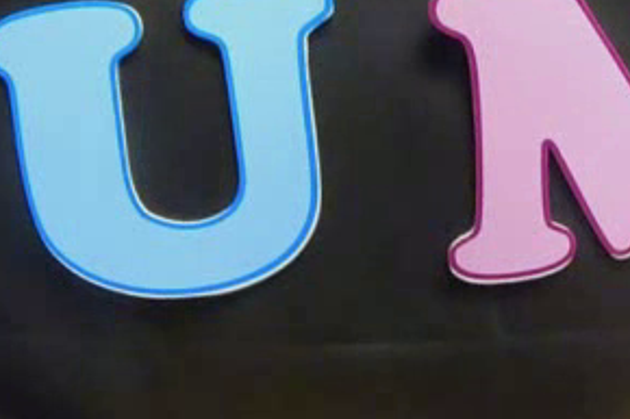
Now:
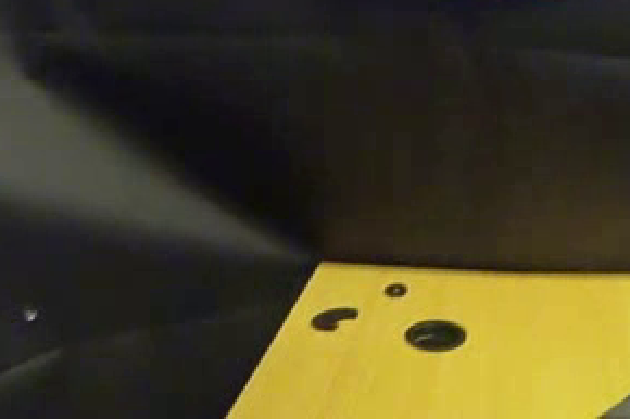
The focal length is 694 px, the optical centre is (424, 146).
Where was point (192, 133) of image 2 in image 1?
out of view
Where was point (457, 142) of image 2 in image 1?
[184, 406]
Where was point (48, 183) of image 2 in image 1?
out of view
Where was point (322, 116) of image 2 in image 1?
[80, 387]
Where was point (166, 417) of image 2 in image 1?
out of view
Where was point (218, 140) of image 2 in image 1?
[13, 402]
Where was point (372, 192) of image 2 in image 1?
out of view
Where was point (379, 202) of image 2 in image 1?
out of view
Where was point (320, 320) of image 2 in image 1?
out of view
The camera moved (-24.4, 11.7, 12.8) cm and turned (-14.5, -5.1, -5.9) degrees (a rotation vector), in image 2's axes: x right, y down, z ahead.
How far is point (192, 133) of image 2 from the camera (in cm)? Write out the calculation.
In image 1: out of view, so can't triangulate
Estimated depth ≈ 61.6 cm
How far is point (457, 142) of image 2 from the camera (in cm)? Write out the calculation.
In image 1: (184, 406)
Lens distortion: too large to triangulate
Estimated depth ≈ 61.2 cm
